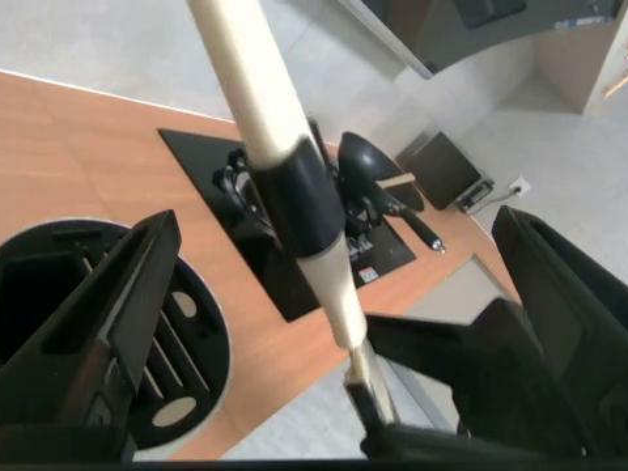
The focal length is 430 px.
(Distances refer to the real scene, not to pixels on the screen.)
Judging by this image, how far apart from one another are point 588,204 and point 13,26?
7.429 feet

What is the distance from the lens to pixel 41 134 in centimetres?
54.3

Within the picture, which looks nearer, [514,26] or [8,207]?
[8,207]

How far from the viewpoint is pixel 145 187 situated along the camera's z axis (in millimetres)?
630

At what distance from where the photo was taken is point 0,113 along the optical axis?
0.514 meters

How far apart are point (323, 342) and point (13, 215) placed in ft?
1.570

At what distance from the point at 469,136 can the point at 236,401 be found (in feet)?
6.476

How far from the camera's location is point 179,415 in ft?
0.690

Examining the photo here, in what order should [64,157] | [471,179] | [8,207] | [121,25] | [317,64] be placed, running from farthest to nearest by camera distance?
[471,179], [317,64], [121,25], [64,157], [8,207]

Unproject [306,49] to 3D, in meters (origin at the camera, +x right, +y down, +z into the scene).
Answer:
(-0.017, -0.391, 0.890)

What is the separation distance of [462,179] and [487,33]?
0.903 meters

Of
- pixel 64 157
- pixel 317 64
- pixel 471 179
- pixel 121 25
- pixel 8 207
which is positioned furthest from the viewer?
pixel 471 179

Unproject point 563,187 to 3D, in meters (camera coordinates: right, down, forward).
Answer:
(1.214, -0.234, 2.082)

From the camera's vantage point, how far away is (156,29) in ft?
2.335

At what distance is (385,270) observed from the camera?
3.471 feet

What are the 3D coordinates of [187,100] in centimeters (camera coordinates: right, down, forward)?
(-26.5, -28.3, 88.0)

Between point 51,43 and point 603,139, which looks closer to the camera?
point 51,43

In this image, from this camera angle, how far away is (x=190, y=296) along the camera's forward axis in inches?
10.71

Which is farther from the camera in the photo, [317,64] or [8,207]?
[317,64]

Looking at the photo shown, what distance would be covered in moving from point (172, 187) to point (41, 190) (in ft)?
0.704

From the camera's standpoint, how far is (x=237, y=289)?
2.090ft

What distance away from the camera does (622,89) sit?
195.7cm

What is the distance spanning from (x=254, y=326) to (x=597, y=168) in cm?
204.1
